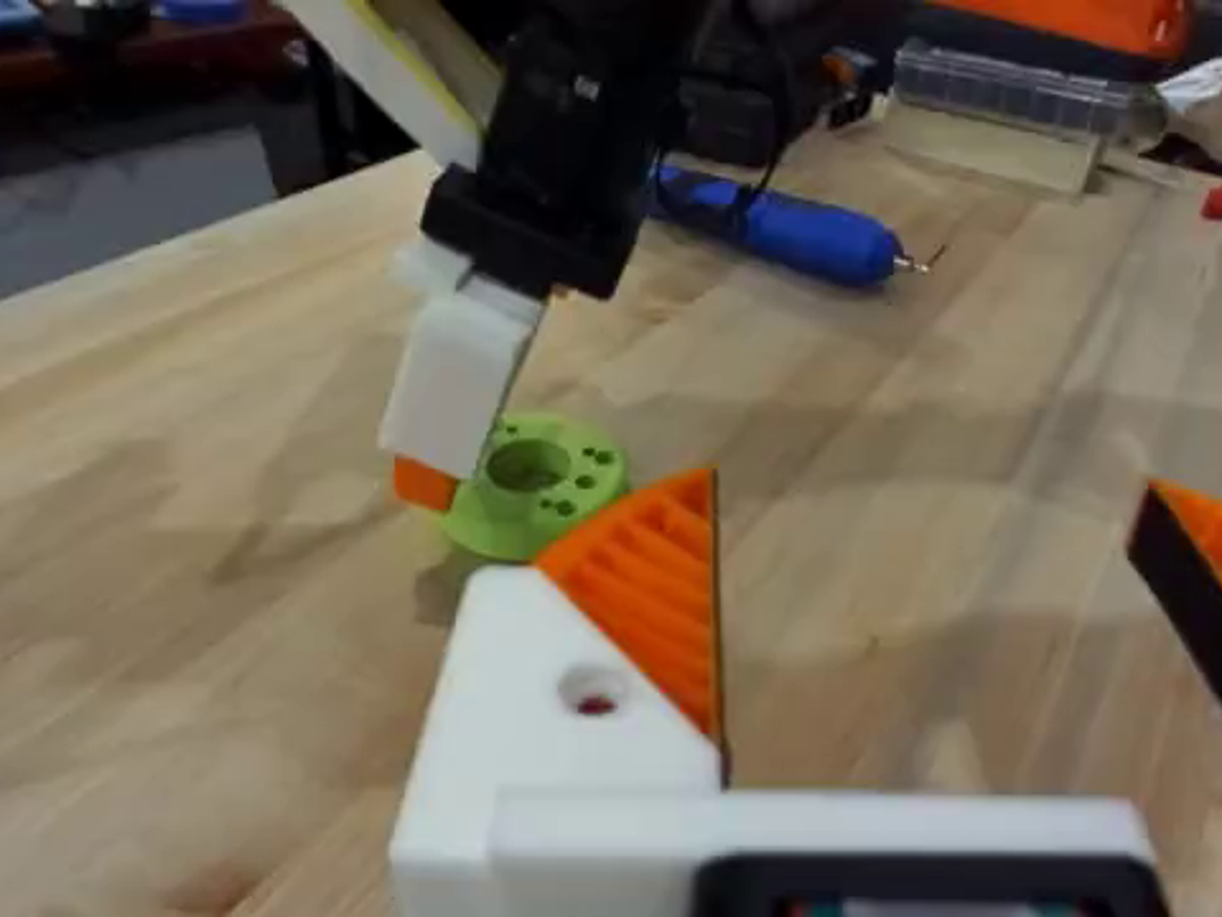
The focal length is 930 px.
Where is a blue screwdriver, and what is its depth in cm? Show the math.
Position in the image: (826, 240)
Opposite edges: (779, 261), (800, 198)
Apparent span = √((800 - 779)² + (261 - 198)²) = 66 px
Actual span ≈ 4.3 cm
Depth = focal length × actual span / apparent span = 930 × 4.3 / 66 = 60.6 cm
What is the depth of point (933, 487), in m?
0.46
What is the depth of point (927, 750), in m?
0.34
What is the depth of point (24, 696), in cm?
33.0
